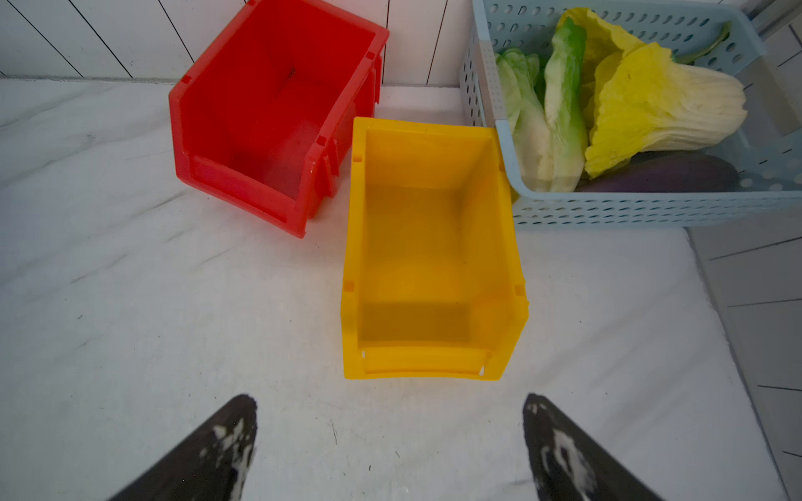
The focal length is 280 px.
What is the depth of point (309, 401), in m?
0.23
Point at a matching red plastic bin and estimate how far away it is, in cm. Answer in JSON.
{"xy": [268, 99], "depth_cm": 30.1}
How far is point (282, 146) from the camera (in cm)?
29.1
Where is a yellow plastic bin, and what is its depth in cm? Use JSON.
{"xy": [435, 305], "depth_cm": 25.5}
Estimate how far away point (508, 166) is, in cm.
21.0
